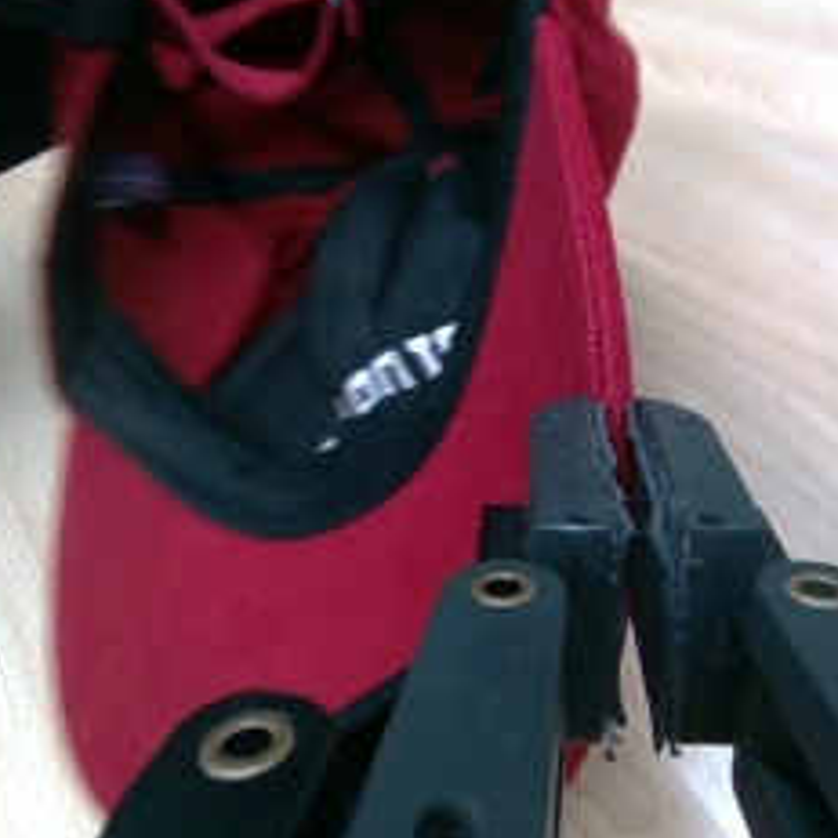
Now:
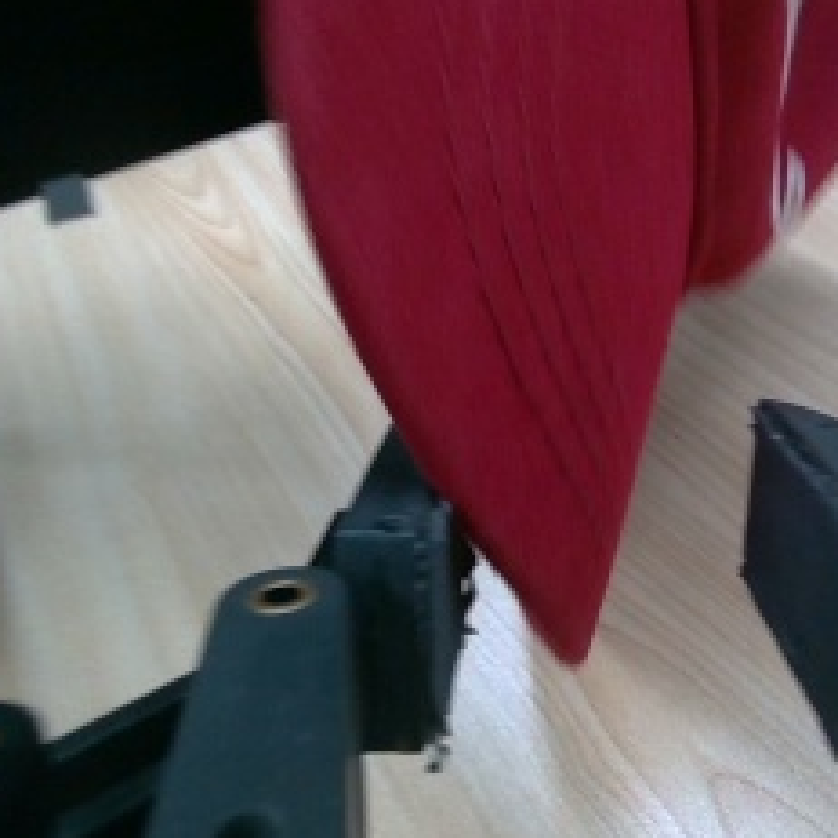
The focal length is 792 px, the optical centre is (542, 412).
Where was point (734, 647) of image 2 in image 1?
hidden
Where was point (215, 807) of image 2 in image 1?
on the gripper
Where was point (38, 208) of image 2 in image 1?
out of view
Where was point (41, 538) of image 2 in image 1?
out of view
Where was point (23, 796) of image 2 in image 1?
on the gripper
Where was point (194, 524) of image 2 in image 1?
[49, 509]
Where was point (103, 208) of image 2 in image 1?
out of view
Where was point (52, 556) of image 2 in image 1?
out of view
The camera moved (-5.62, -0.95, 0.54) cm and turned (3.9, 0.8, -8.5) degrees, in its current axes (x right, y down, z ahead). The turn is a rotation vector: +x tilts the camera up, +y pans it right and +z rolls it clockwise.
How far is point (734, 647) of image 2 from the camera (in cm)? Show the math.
Match in image 1: hidden, so can't triangulate
Depth by eye: about 18.7 cm
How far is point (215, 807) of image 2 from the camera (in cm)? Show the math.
Match in image 1: it moves with the camera, so can't triangulate
Depth by eye: about 4.9 cm
